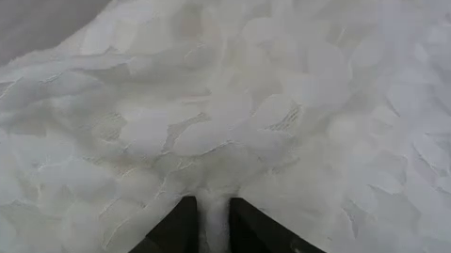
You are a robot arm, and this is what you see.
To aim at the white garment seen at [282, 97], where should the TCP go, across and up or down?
3.0 cm to the right, 3.7 cm up
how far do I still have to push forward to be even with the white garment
2.9 cm
